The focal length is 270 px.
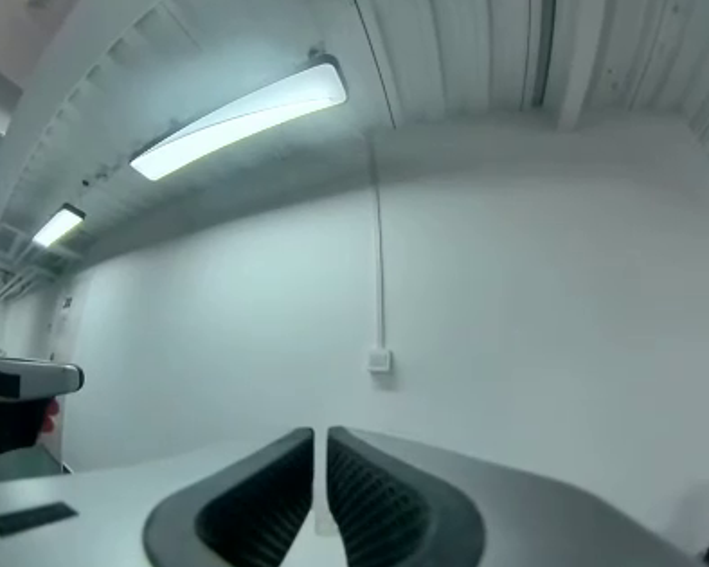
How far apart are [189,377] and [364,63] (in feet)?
6.159

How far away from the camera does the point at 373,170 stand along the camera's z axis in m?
1.428

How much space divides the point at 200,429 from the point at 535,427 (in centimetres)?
150.1

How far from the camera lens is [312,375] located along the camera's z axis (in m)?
1.123

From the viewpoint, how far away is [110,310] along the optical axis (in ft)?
5.630

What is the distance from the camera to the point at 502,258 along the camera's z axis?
3.516ft

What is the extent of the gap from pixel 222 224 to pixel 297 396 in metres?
1.222

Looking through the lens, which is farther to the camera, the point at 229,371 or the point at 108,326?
the point at 108,326

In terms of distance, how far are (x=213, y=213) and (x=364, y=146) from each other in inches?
43.89

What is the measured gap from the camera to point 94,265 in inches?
81.37

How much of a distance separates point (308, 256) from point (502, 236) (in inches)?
35.53

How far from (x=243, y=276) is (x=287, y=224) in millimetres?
382

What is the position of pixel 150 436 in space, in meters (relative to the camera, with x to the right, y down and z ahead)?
(-1.202, 0.931, 1.210)

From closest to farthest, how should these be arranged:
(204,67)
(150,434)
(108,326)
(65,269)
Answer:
(204,67) → (150,434) → (108,326) → (65,269)

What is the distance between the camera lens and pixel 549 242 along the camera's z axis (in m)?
1.034

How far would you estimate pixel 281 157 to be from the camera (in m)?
1.687

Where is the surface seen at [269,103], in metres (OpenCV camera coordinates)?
(-0.319, -0.718, 0.923)

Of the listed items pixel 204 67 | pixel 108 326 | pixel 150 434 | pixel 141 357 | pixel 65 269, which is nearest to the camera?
pixel 204 67

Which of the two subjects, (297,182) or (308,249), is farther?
(297,182)

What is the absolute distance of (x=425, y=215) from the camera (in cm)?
124.2

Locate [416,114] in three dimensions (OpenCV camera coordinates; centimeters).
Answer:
(37.4, -96.2, 141.4)

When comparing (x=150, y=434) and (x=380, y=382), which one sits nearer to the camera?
(x=380, y=382)

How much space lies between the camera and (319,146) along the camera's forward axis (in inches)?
63.99
